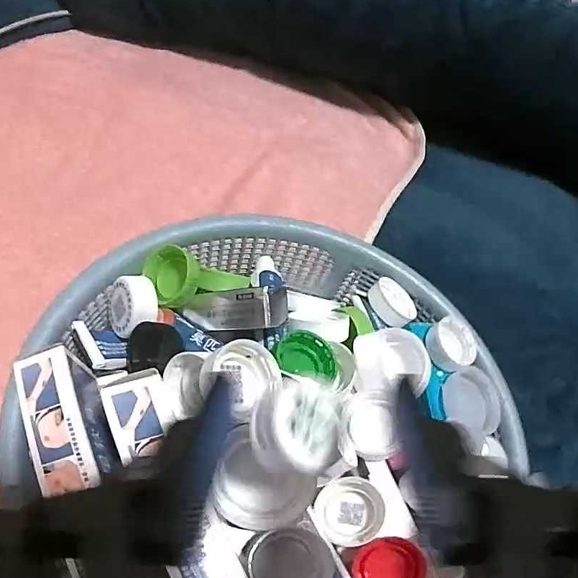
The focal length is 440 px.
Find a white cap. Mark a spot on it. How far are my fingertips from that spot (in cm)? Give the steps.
Where the fingertips would meet: pixel (317, 389), depth ≈ 13.1 cm
White cap: pixel (392, 305), depth ≈ 24.1 cm
Ahead = object depth - fingertip depth = 24.1 - 13.1 = 11.0 cm
Right of the fingertips ≈ 4.1 cm
Down from the fingertips ≈ -1.8 cm
Distance = √(ahead² + right² + down²) = √(11.0² + 4.1² + (-1.8)²) = 11.9 cm
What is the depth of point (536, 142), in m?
0.532
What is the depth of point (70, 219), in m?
0.284
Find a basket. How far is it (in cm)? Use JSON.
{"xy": [317, 259], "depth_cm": 25.9}
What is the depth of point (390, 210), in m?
0.411
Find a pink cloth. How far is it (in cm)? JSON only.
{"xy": [89, 143], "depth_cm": 33.5}
